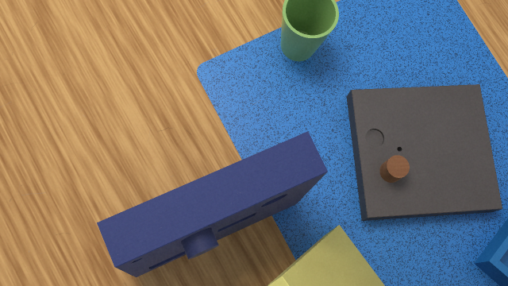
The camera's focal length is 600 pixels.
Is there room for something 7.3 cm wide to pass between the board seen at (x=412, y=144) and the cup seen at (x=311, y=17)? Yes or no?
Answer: No
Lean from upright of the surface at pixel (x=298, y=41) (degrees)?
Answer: 6
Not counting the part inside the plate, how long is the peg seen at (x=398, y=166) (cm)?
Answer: 2.0
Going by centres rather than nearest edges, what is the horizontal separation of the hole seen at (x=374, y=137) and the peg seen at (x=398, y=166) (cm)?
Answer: 3.2
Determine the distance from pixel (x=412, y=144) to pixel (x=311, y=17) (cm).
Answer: 14.3
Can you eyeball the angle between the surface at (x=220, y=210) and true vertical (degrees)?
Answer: 90
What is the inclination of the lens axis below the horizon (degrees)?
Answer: 74
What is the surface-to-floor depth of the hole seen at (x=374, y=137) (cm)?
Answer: 0.3
